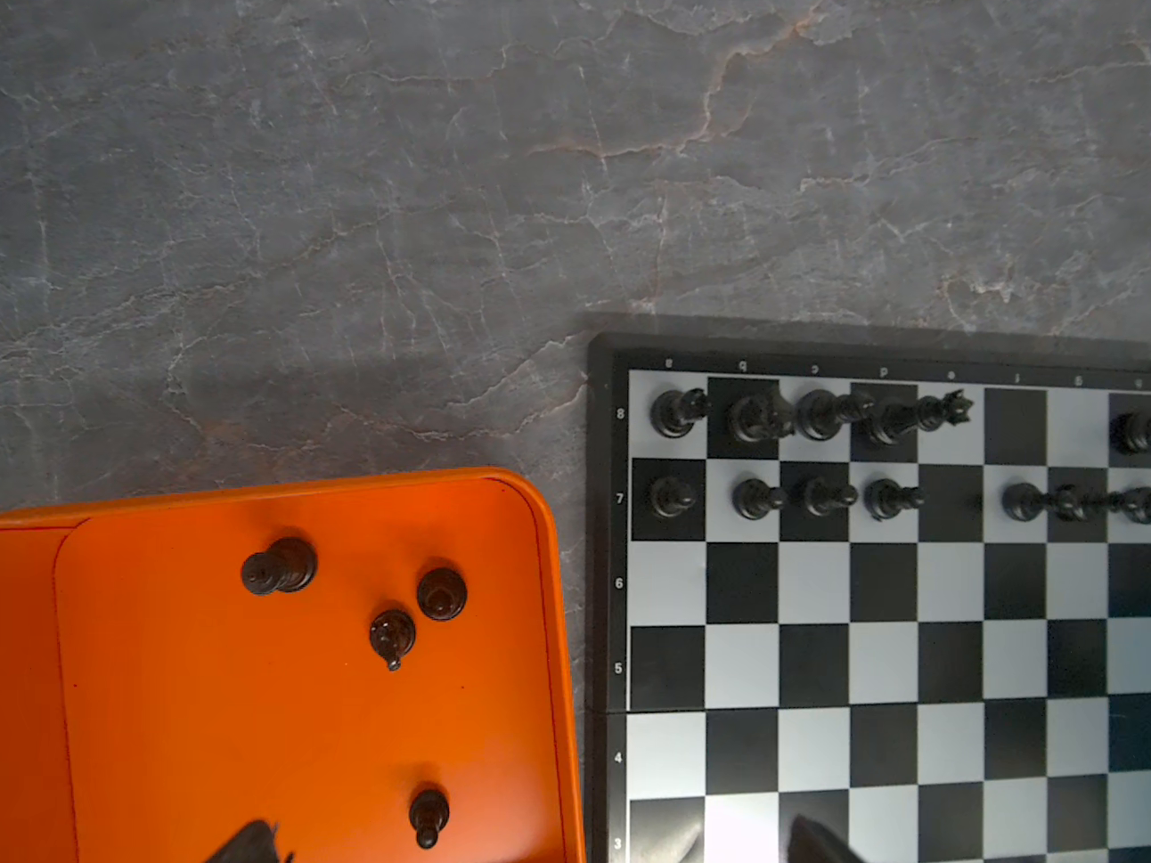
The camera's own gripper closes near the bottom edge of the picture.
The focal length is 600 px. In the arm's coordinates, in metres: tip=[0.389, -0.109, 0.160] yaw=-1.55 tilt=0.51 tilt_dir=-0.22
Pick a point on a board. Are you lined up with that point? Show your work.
Board: pixel (890, 668)
Going straight down, the gripper lands at: (481, 653)
Offset right in the image ~ 0.172 m
Offset up in the image ~ -0.009 m
Image right, in the arm's axes = (cos(yaw), sin(yaw)) = (cos(-1.55), sin(-1.55)) = (0.021, -1.000)
Image up, in the arm's axes = (-sin(yaw), cos(yaw)) = (1.000, 0.021)
Move = offset right * image right + offset up * image up = 0.172 * (0.021, -1.000) + (-0.009) * (1.000, 0.021) = (-0.005, -0.172) m
New position = tip + move = (0.389, -0.109) + (-0.005, -0.172) = (0.384, -0.281) m
Length of the move = sqrt((-0.005)**2 + (-0.172)**2) = 0.172 m
Lined up (within 0.02 m)? 0.172 >= 0.02, so no
